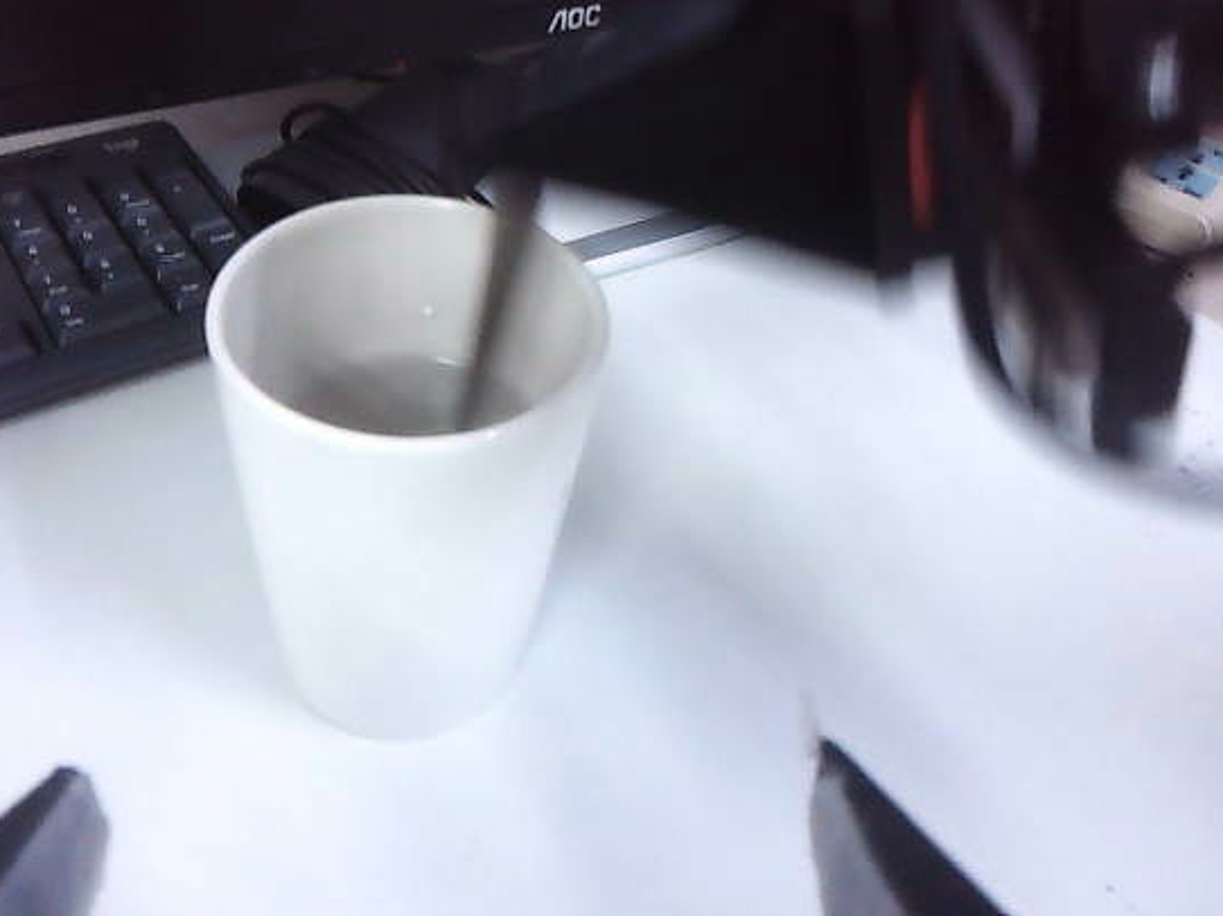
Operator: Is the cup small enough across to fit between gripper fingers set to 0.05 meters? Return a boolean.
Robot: false
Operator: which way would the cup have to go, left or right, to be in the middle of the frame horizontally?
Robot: right
